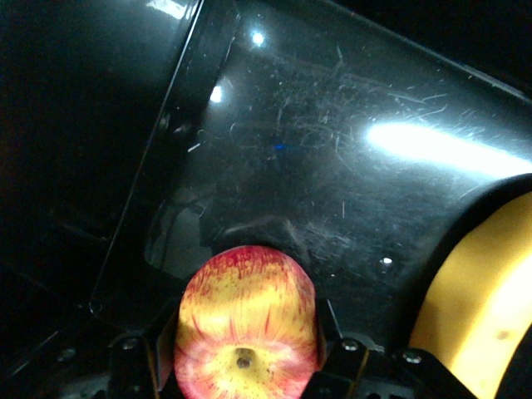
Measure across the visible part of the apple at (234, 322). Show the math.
Real span ≈ 5.9 cm
Edge pixels: (178, 322), (317, 322)
Span in the image = 317 - 178 = 139 px
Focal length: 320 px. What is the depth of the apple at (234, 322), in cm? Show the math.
Distance from the camera = focal length × real span / span in the image = 320 × 5.9 / 139 = 13.6 cm
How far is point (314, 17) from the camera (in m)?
0.16
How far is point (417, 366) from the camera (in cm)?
10.0
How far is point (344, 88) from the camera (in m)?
0.17
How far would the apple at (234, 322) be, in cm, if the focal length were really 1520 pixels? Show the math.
Distance from the camera = focal length × real span / span in the image = 1520 × 5.9 / 139 = 64.5 cm
